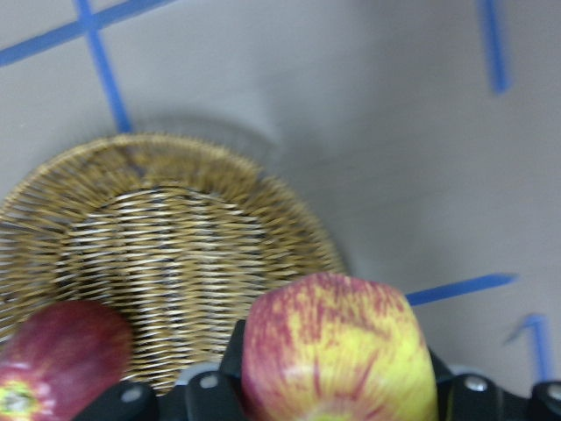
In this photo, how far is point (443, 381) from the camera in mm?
115

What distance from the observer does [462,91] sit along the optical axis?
10.02 inches

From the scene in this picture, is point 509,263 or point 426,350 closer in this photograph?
point 426,350

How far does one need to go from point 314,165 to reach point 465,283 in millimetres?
133

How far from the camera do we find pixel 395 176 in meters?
0.269

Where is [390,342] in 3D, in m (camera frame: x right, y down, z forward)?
(0.028, 0.034, 0.107)

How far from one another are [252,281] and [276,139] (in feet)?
0.328

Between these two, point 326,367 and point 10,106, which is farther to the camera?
point 10,106

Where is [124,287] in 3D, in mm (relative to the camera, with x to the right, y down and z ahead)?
(-114, 54, 293)

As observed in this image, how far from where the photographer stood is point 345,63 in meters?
0.256

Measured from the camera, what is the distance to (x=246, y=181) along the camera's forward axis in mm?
242

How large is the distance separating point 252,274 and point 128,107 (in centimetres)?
14.0

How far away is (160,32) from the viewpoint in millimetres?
260

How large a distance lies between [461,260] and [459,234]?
0.018 metres

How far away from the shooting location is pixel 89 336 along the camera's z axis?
25.1cm

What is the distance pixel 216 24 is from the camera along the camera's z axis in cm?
25.6

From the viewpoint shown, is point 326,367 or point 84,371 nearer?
point 326,367

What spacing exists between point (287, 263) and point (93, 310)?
132 mm

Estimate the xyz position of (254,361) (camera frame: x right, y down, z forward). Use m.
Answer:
(-0.008, 0.040, 0.109)

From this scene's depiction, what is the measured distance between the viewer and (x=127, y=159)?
24.7 centimetres

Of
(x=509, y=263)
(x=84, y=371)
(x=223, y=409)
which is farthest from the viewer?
(x=509, y=263)

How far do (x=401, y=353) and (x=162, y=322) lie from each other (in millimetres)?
229

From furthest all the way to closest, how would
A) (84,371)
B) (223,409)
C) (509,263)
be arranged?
(509,263)
(84,371)
(223,409)
